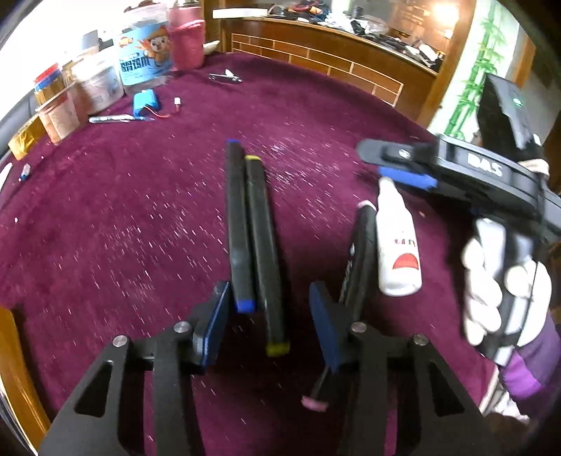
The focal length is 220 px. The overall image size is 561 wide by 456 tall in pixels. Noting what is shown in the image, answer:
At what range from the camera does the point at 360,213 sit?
151 millimetres

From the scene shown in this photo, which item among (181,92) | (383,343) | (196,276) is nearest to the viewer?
(383,343)

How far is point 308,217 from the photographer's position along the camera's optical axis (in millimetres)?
160

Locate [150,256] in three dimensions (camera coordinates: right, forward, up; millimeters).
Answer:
(-83, 132, -18)

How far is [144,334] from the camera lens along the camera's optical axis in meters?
0.105

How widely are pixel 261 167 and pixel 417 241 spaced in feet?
0.485

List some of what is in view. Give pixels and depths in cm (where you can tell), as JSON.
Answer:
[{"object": "blue-capped marker", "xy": [238, 225], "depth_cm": 13.5}, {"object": "yellow-capped marker", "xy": [265, 253], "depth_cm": 12.8}, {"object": "cartoon label", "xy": [146, 61]}, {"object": "purple cloth", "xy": [140, 218], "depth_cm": 14.7}, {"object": "pink knitted cup sleeve", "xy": [188, 42]}, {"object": "blue battery pack", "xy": [146, 104], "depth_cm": 21.5}]

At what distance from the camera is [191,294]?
123 mm

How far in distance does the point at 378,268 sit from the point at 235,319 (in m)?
0.095

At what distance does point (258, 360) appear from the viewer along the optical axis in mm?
106

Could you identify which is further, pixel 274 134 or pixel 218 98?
pixel 218 98

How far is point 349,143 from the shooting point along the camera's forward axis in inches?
8.57

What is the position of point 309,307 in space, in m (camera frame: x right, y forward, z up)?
(0.024, 0.125, -0.047)

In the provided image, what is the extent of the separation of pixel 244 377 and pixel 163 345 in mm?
61

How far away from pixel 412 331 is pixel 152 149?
11.15 inches

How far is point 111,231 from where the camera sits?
139 mm

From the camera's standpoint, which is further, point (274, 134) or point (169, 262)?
point (274, 134)

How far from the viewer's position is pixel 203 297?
0.123m
